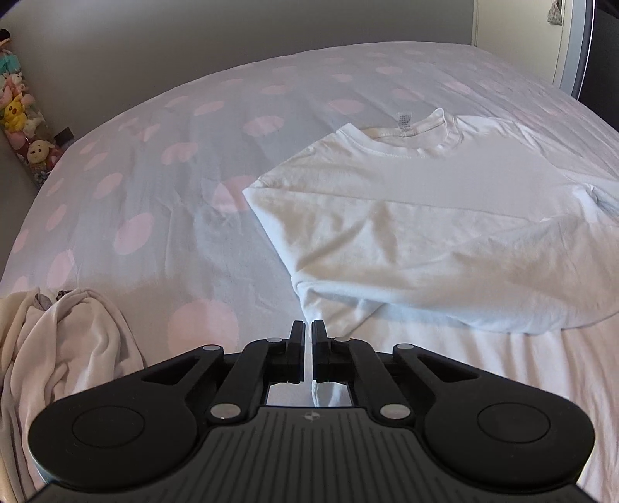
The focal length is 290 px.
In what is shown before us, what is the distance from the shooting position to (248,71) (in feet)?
2.258

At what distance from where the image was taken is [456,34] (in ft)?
4.846

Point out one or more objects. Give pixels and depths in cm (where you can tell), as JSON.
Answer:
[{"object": "crumpled beige garment", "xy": [58, 341]}, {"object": "bed", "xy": [154, 174], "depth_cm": 39.8}]

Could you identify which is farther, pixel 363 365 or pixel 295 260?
pixel 295 260

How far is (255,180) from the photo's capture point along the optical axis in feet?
1.077

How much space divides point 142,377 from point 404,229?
25.4cm

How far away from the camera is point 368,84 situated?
20.77 inches

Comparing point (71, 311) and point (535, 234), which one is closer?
point (71, 311)

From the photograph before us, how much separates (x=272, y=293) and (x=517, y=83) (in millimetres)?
895

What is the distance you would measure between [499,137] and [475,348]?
364 mm

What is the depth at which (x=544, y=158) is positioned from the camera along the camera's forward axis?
1.070 ft

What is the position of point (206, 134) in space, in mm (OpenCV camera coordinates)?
(-184, -217, 449)

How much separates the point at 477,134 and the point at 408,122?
12.2 centimetres

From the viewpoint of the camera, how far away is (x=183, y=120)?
511 millimetres

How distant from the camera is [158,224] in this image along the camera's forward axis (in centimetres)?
32.3

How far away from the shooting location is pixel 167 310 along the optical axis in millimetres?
251

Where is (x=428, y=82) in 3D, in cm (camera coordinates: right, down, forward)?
(26.9, -40.1, 52.8)

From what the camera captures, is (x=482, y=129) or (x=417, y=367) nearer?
(x=417, y=367)
